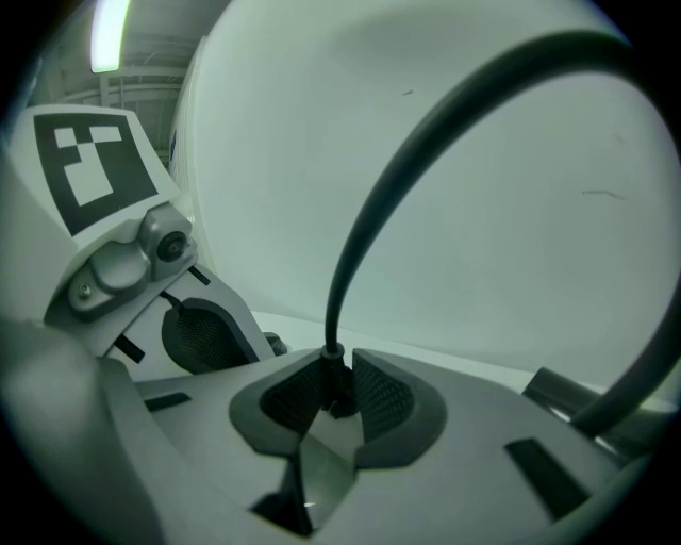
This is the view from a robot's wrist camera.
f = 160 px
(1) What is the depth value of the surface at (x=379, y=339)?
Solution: 18.7 centimetres
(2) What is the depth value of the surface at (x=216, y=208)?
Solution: 29.5 centimetres
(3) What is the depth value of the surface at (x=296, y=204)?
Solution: 17.3 centimetres
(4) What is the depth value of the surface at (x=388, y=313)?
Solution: 16.5 centimetres
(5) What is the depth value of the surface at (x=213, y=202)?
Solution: 29.8 centimetres
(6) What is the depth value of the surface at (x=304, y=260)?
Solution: 20.0 centimetres
